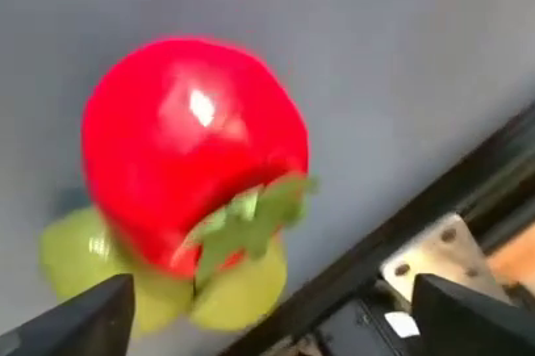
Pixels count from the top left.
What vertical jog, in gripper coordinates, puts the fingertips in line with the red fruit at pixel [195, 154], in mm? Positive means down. -34
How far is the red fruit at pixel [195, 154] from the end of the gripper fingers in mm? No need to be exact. 45
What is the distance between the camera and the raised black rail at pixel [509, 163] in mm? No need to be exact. 235
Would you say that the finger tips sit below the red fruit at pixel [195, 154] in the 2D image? yes
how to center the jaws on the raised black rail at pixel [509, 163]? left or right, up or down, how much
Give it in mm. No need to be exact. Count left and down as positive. [-136, -6]
